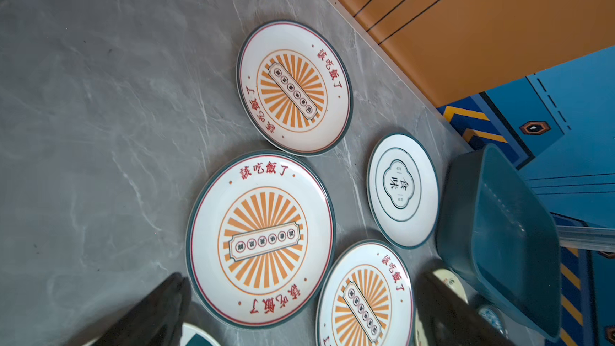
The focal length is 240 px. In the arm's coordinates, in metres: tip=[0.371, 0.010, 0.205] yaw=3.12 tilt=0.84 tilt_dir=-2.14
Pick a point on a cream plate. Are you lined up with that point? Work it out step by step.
Cream plate: pixel (292, 76)
Going straight down, the gripper lands at: (210, 238)
Offset right in the picture ≈ 0.095 m
Offset up in the picture ≈ 0.199 m
Picture right, in the arm's axes = (cos(yaw), sin(yaw)) = (cos(3.12), sin(3.12)) = (-1.000, 0.022)
Picture up, in the arm's axes = (-sin(yaw), cos(yaw)) = (-0.022, -1.000)
Move = offset right · picture right + offset up · picture up = 0.095 · (-1.000, 0.022) + 0.199 · (-0.022, -1.000) = (-0.099, -0.197) m
Target = tip + move = (0.371, 0.010) + (-0.099, -0.197) = (0.272, -0.187) m
Length of the move = √((-0.099)² + (-0.197)²) = 0.220 m
Lined up (within 0.02 m)? 0.220 ≥ 0.02, so no
